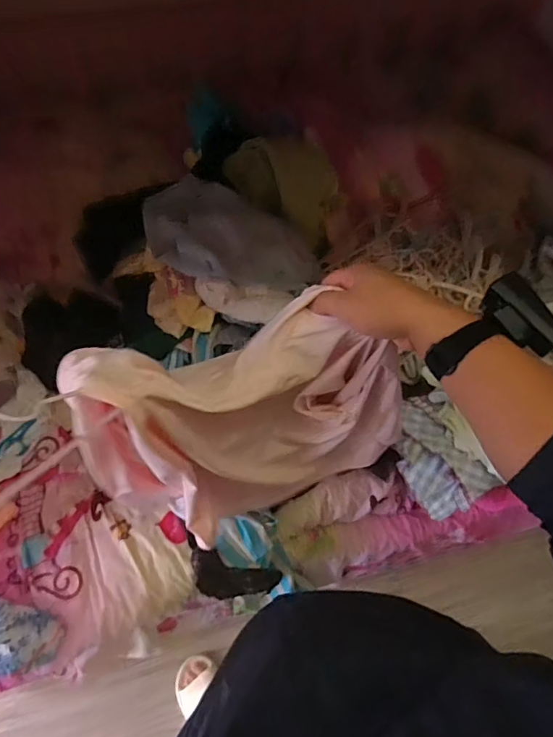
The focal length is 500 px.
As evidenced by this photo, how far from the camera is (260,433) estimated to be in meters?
0.678

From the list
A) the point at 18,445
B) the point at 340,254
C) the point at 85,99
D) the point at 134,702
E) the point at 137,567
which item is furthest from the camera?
the point at 85,99

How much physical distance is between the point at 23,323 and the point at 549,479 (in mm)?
1067

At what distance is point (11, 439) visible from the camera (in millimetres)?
1010

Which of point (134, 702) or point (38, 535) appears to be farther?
point (134, 702)

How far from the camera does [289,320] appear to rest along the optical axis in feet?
1.611

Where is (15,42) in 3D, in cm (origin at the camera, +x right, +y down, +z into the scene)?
(-70.1, -87.8, 132.5)

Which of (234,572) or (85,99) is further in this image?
(85,99)

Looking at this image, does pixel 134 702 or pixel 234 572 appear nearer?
pixel 234 572

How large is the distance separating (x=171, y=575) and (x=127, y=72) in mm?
1399

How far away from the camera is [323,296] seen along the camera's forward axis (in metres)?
0.466

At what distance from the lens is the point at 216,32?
147.9 centimetres

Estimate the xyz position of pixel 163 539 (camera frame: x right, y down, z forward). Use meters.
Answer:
(-0.204, 0.310, 0.901)

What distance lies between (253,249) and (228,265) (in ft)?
0.207

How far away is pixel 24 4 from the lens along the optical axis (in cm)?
128.8

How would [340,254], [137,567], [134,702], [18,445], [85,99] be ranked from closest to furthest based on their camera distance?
[137,567]
[18,445]
[340,254]
[134,702]
[85,99]

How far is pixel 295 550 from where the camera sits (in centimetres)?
99.2

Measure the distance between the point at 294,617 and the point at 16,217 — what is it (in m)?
1.223

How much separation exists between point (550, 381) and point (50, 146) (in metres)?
1.432

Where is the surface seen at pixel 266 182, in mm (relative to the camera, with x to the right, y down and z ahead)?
(-22, -406, 1074)

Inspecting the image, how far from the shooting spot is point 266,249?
3.245 feet

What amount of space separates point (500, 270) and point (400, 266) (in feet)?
0.794

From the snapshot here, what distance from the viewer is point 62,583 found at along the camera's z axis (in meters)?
0.867
